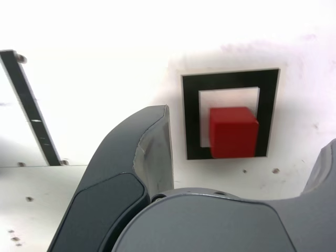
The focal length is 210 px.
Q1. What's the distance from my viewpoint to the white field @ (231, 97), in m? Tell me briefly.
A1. Somewhere near 0.218 m.

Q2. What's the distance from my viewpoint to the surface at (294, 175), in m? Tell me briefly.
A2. Somewhere near 0.258 m.

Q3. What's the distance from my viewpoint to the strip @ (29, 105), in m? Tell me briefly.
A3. Somewhere near 0.240 m.

